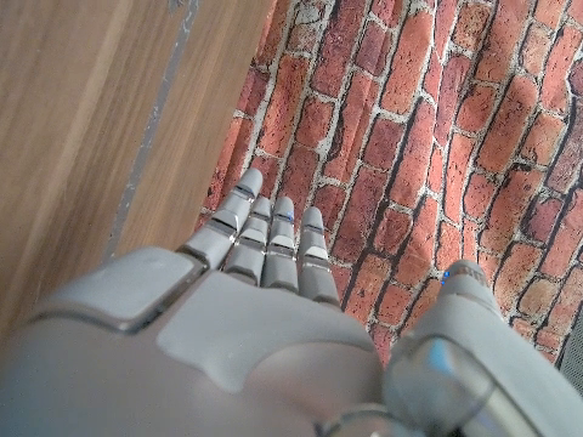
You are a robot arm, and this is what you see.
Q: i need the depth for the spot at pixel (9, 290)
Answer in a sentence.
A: The spot at pixel (9, 290) sits about 16.0 cm away.
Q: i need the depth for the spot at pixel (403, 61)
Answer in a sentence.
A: The spot at pixel (403, 61) sits about 50.3 cm away.
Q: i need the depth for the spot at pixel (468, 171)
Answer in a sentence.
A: The spot at pixel (468, 171) sits about 57.2 cm away.
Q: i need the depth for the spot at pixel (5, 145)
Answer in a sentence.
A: The spot at pixel (5, 145) sits about 13.4 cm away.
